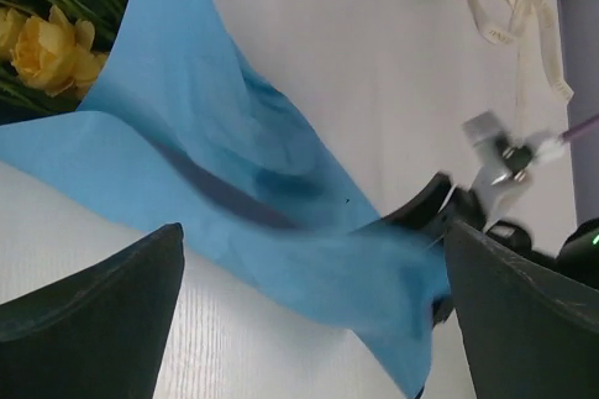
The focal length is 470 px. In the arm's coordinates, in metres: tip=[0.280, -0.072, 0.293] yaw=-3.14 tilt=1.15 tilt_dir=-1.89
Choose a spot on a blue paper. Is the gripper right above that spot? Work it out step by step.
Blue paper: at (179, 117)
Where the gripper would land: (120, 238)
Gap right in the image ≈ 0.018 m
Gap up in the image ≈ 0.084 m
Image right, in the arm's axes = (cos(yaw), sin(yaw)) = (cos(-3.14), sin(-3.14)) = (-1.000, -0.002)
Image up, in the arm's axes = (-sin(yaw), cos(yaw)) = (0.002, -1.000)
Move = gap right × image right + gap up × image up = 0.018 × (-1.000, -0.002) + 0.084 × (0.002, -1.000) = (-0.018, -0.084) m
New position = tip + move = (0.280, -0.072) + (-0.018, -0.084) = (0.262, -0.156) m
Length of the move = √((-0.018)² + (-0.084)²) = 0.086 m
Lined up (within 0.02 m)? 0.086 ≥ 0.02, so no
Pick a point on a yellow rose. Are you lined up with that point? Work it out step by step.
Yellow rose: at (0, 27)
Where the gripper would land: (120, 238)
Gap right in the image ≈ -0.094 m
Gap up in the image ≈ 0.134 m
Image right, in the arm's axes = (cos(yaw), sin(yaw)) = (cos(-3.14), sin(-3.14)) = (-1.000, -0.002)
Image up, in the arm's axes = (-sin(yaw), cos(yaw)) = (0.002, -1.000)
Move = gap right × image right + gap up × image up = -0.094 × (-1.000, -0.002) + 0.134 × (0.002, -1.000) = (0.094, -0.134) m
New position = tip + move = (0.280, -0.072) + (0.094, -0.134) = (0.374, -0.206) m
Length of the move = √(0.094² + (-0.134)²) = 0.164 m
Lined up (within 0.02 m)? 0.164 ≥ 0.02, so no
